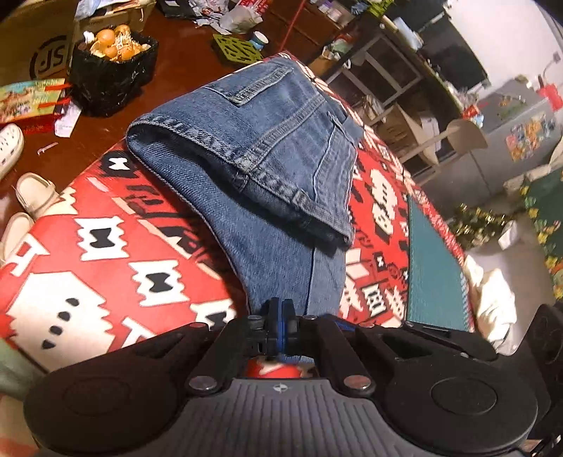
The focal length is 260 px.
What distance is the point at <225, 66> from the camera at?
111.5 centimeters.
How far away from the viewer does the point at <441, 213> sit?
169.7 centimeters.
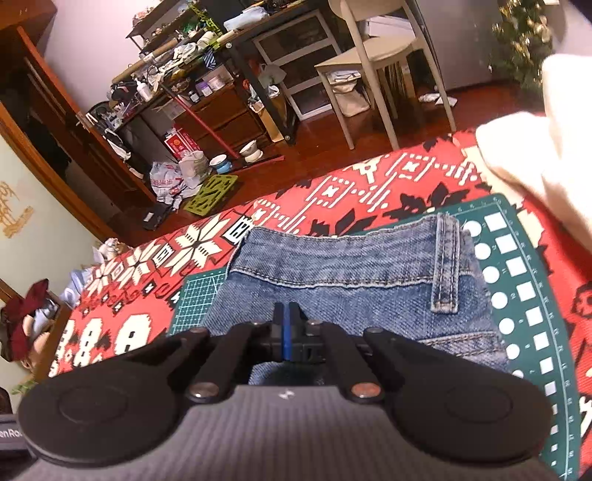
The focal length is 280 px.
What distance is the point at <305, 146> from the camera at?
145.1 centimeters.
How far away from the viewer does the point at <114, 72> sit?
157.4 centimeters.
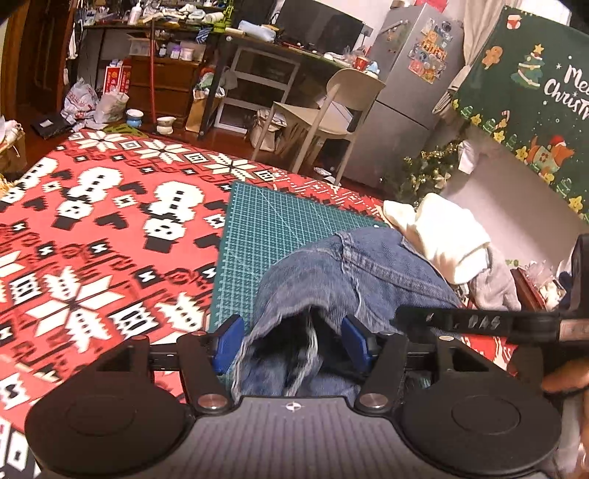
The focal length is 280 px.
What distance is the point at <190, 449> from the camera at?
4.2 centimeters.
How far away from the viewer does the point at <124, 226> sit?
26.9 centimeters.
